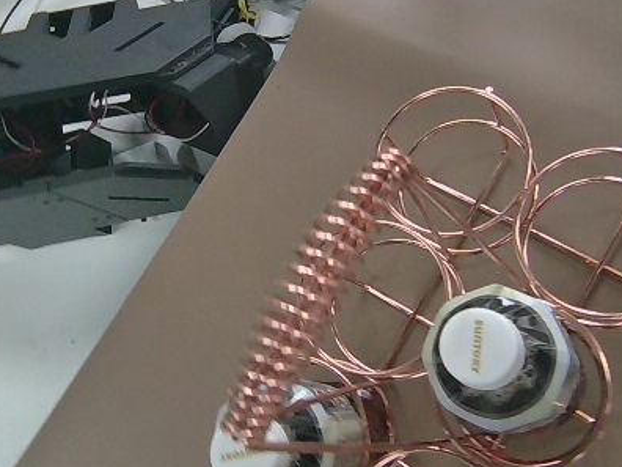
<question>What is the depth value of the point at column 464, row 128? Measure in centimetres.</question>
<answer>48.9 cm</answer>
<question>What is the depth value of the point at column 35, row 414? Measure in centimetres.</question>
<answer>72.6 cm</answer>
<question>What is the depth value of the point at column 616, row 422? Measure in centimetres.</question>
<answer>44.0 cm</answer>
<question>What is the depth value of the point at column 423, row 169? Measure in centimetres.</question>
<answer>49.7 cm</answer>
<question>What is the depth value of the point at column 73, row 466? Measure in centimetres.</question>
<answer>58.4 cm</answer>
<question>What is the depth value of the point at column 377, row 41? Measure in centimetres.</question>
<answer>51.6 cm</answer>
